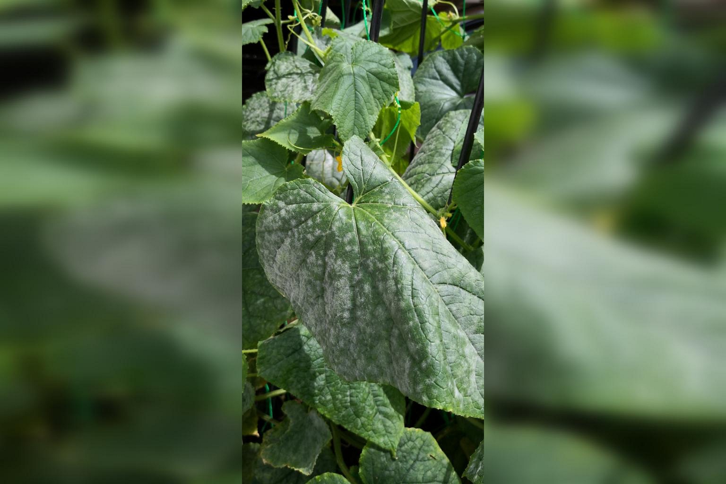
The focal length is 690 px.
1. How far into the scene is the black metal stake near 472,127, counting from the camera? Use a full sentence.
The camera sees the black metal stake near 472,127 at a depth of 0.62 m.
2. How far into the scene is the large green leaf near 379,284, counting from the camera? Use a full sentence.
The camera sees the large green leaf near 379,284 at a depth of 0.53 m.
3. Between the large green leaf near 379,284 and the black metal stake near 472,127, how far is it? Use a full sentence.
The black metal stake near 472,127 and the large green leaf near 379,284 sit about 0.18 m from each other.
